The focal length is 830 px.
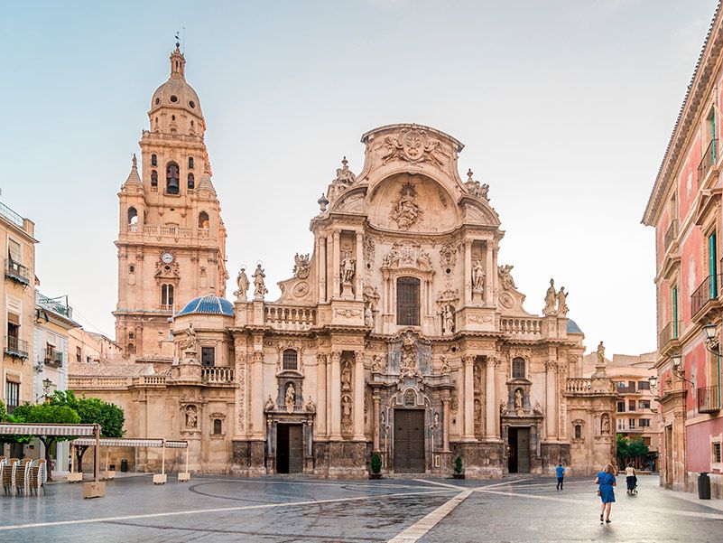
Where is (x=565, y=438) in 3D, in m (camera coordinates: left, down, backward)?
(-12.58, 10.30, -51.69)

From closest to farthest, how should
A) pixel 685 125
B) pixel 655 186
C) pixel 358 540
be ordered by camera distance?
pixel 358 540
pixel 685 125
pixel 655 186

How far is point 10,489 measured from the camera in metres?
29.7

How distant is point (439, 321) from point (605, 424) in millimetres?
12392

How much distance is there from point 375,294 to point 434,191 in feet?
25.2

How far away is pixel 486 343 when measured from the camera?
50196mm

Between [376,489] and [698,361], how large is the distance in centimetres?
1432

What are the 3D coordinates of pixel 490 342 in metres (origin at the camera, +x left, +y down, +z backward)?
(-7.75, 4.28, -50.23)

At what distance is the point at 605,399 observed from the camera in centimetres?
5270

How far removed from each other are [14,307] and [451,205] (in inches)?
1046

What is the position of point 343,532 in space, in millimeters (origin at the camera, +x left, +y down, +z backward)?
(406, 5854, -18715)

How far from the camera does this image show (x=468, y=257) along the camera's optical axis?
50930 millimetres

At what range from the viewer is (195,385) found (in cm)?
4863

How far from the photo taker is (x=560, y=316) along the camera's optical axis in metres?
52.3

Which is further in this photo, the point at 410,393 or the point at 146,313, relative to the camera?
the point at 146,313

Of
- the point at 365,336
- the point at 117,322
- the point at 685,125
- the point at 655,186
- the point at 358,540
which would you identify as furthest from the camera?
the point at 117,322

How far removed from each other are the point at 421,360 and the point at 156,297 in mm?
36814

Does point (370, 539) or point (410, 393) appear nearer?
point (370, 539)

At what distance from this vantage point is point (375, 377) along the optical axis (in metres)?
49.8

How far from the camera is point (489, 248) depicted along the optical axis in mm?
51578

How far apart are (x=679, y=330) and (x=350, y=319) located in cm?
1920

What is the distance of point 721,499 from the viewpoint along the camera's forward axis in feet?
88.9
